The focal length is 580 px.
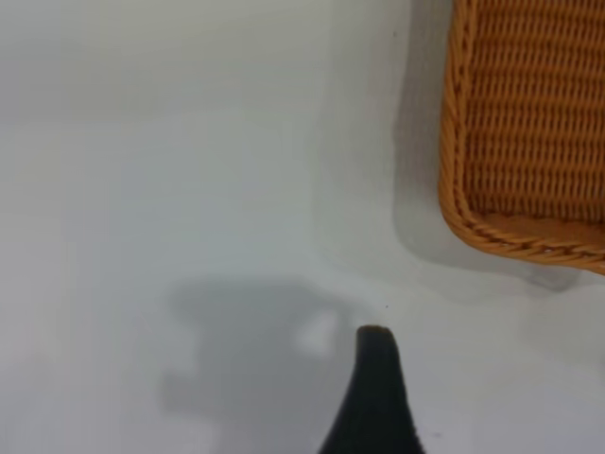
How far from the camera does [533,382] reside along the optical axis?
16.33 inches

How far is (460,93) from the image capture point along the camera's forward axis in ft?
1.147

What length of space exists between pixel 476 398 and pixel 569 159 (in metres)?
0.185

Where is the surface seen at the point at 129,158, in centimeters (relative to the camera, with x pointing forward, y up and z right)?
(41.6, 5.4, -12.9)

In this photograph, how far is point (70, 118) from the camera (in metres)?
0.417

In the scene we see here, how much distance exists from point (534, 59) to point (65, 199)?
351 mm

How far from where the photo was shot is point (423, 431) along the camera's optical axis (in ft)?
1.328

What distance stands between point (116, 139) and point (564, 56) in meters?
0.330

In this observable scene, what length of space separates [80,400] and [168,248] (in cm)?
11.7

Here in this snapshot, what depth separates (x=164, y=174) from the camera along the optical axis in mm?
417

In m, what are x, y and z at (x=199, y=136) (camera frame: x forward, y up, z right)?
(0.422, 0.071, -0.079)

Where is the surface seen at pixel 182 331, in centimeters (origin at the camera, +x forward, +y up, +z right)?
(40.4, -6.8, -8.8)

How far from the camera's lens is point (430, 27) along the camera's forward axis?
0.441 meters

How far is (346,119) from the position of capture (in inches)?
16.93

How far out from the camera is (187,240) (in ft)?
1.352

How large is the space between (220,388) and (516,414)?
0.682 feet

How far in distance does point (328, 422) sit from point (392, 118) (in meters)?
0.224

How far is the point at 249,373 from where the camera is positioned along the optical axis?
15.88 inches

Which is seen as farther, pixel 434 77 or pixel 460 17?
pixel 434 77
